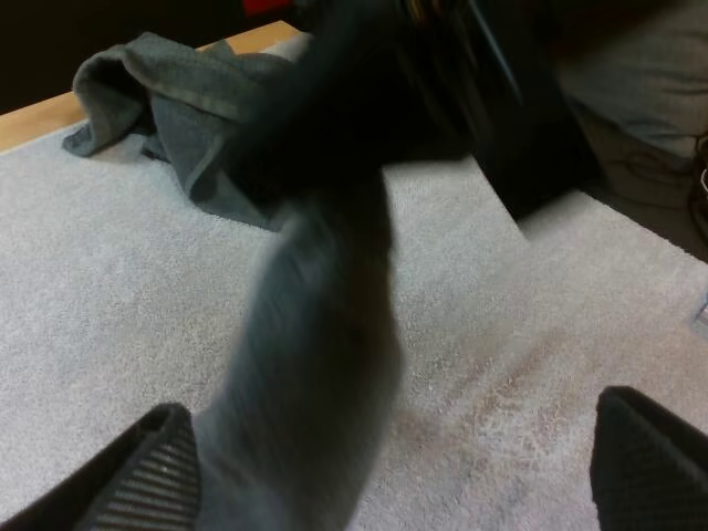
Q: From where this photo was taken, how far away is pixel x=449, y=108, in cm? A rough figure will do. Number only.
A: 16
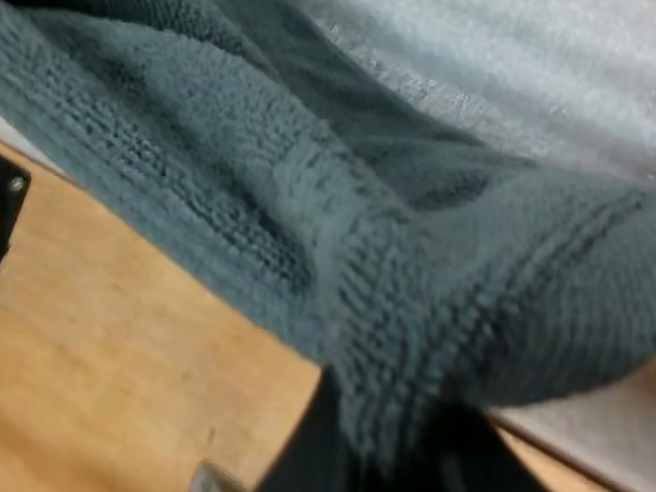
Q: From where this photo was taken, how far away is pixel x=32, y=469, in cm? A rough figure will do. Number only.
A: 47
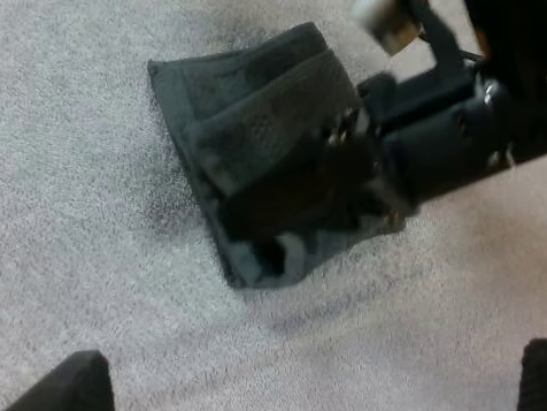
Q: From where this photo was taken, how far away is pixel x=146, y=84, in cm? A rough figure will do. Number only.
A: 45
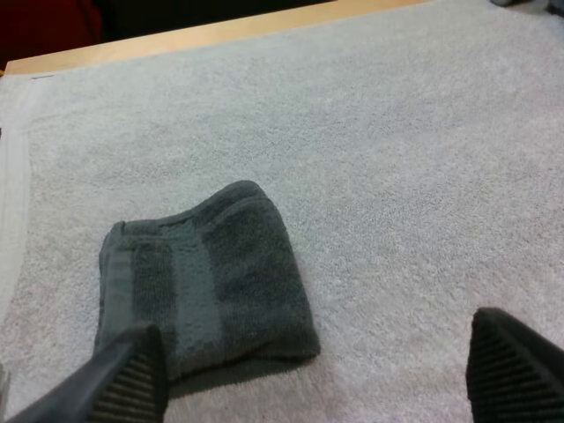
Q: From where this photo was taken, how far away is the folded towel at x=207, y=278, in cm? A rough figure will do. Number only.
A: 37
